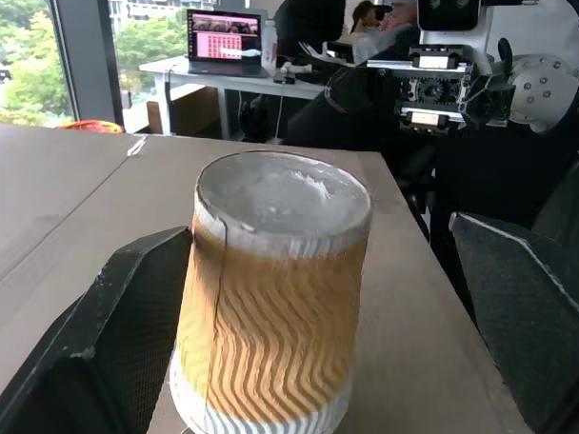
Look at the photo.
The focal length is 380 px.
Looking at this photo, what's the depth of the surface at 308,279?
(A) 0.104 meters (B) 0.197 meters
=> A
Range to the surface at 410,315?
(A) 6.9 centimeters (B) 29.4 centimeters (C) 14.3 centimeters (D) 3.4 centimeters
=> B
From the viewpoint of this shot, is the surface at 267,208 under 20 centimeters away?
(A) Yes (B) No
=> A
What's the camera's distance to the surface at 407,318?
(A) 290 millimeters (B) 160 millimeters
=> A
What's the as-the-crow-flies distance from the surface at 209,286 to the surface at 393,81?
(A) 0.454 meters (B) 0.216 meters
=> B
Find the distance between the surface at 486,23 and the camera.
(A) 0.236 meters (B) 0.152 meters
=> A
